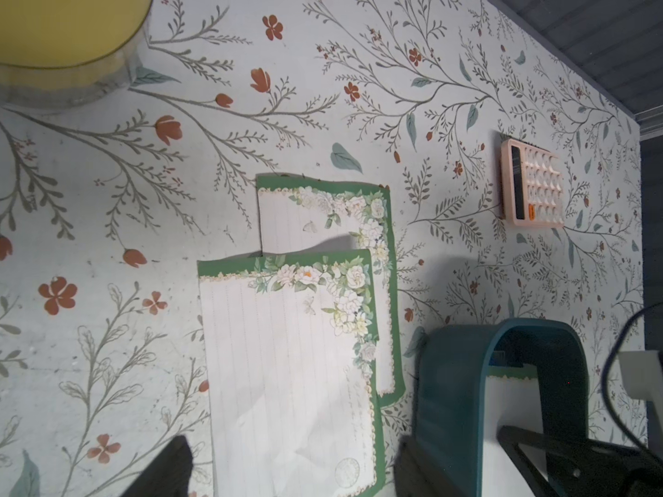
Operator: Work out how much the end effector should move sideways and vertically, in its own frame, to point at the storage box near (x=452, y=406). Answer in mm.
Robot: To line the gripper up with the storage box near (x=452, y=406) in its own frame, it should move 118 mm to the right and 95 mm down.
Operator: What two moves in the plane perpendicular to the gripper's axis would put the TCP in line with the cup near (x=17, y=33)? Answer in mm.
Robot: Aligning the claw with the cup near (x=17, y=33) in the gripper's own frame takes 91 mm to the left and 109 mm up.
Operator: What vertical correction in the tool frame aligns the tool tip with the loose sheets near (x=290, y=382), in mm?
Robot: The TCP, moving up or down in gripper coordinates to center on the loose sheets near (x=290, y=382), needs to go 69 mm down.
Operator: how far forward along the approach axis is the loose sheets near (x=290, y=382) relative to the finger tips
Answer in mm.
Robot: Close to 96 mm.
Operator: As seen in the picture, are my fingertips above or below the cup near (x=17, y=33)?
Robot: The fingertips appear below the cup near (x=17, y=33) in the picture.
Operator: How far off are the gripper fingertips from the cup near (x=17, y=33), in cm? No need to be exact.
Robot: 16 cm in a straight line.
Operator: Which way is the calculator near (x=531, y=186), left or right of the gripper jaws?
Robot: For the calculator near (x=531, y=186), it's right.
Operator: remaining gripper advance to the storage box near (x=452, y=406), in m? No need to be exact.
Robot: The storage box near (x=452, y=406): 0.10 m.
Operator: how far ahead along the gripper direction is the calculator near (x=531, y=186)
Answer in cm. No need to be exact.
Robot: About 29 cm, forward only.
